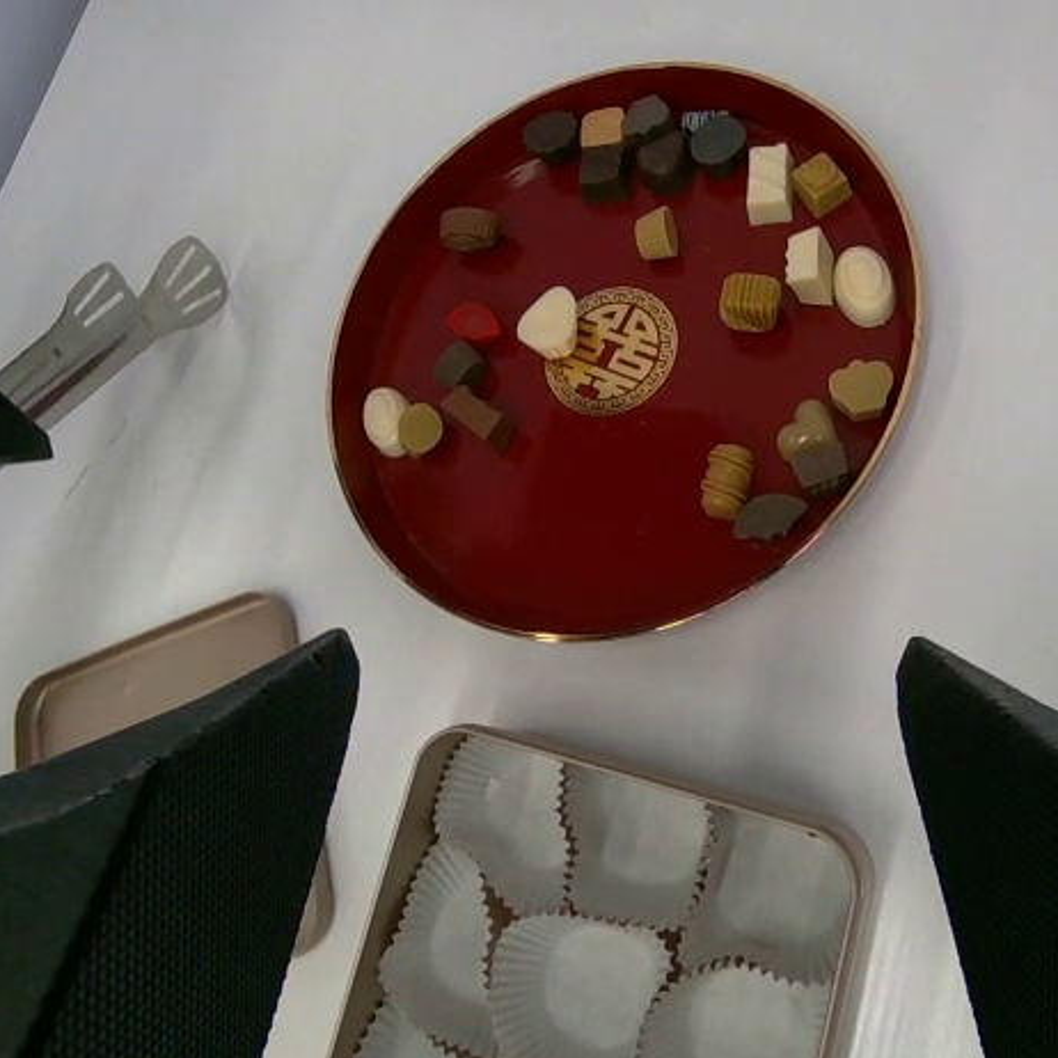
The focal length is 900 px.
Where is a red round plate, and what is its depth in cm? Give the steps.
Location: (562, 537)
Opposite edges: (402, 573), (848, 128)
Size in pixels = √((848 - 402)² + (573 - 128)²) = 630 px
Real size ≈ 29.7 cm
Distance from the camera = focal length · real size / size in pixels = 900 · 29.7 / 630 = 42.4 cm
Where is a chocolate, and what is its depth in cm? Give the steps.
Location: (720, 143)
Opposite edges: (700, 166), (742, 124)
Size in pixels = √((742 - 700)² + (166 - 124)²) = 59 px
Real size ≈ 3.0 cm
Distance from the camera = focal length · real size / size in pixels = 900 · 3.0 / 59 = 45.8 cm
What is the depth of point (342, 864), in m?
0.422
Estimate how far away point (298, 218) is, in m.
0.548
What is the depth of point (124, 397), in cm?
55.3
